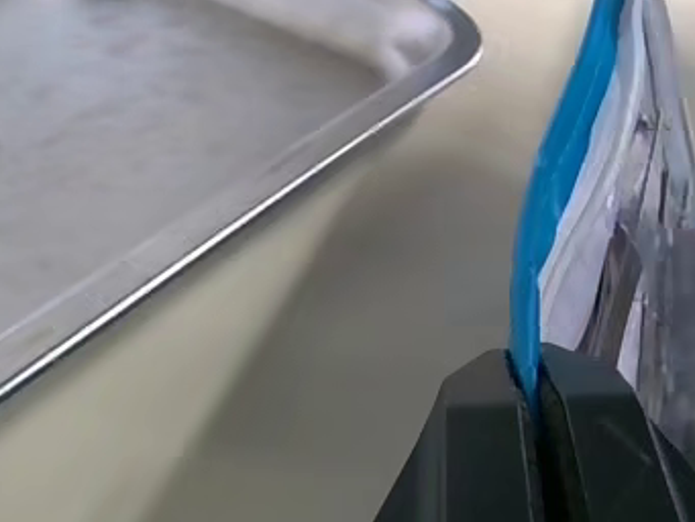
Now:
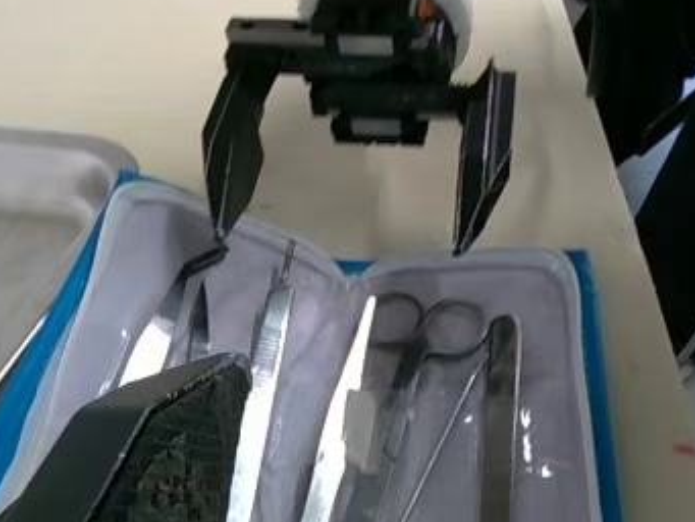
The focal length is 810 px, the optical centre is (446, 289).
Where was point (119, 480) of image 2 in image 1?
on the gripper
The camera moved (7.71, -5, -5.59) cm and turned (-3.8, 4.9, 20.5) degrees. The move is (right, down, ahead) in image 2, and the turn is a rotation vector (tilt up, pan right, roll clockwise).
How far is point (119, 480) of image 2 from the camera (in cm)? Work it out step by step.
Match in image 1: it moves with the camera, so can't triangulate
Depth by eye ≈ 6.6 cm
